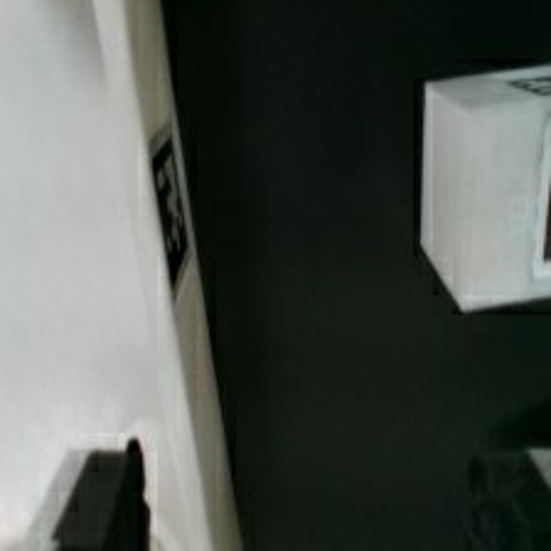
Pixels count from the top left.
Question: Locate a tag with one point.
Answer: (168, 210)

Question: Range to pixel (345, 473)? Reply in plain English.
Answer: Looking through the camera, pixel (345, 473) is about 14.8 cm away.

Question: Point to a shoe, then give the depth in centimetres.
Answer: I don't see a shoe.

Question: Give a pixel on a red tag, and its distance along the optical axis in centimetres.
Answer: I can't tell, because I don't see any red tag.

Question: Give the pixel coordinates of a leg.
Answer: This image doesn't seem to have a leg in it.

